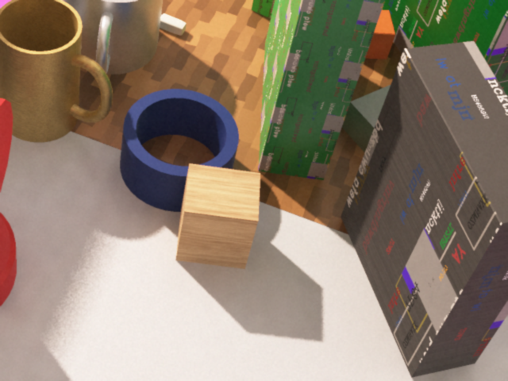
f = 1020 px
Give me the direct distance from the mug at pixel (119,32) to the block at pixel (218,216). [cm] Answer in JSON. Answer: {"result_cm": 22.3}
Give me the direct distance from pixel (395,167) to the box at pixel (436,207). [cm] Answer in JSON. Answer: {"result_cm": 6.4}
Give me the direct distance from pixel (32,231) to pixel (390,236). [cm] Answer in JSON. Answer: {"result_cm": 28.6}
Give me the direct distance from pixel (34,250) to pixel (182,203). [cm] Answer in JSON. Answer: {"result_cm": 12.4}
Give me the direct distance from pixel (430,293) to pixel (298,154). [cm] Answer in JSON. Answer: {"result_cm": 19.5}
